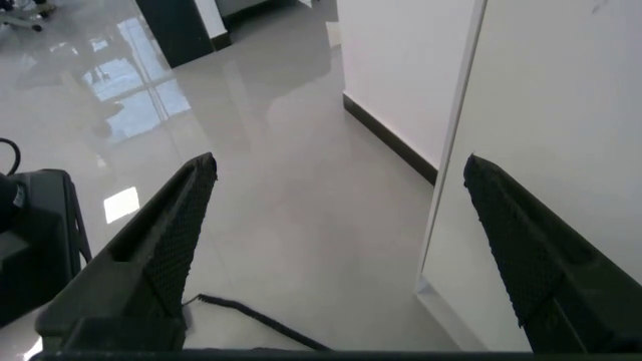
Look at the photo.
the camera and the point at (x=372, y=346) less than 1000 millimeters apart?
yes
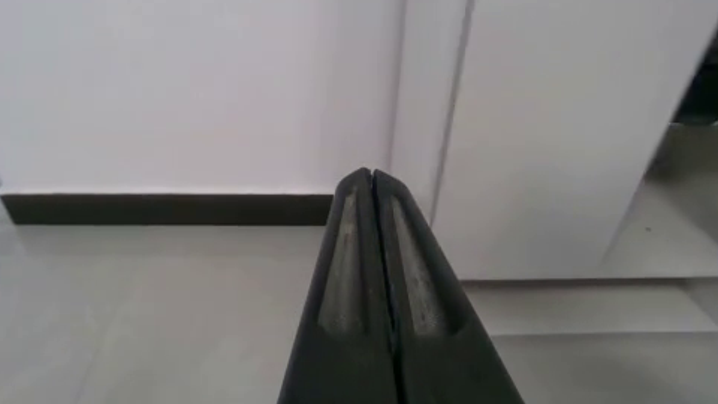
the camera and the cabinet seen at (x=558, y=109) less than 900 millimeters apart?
yes
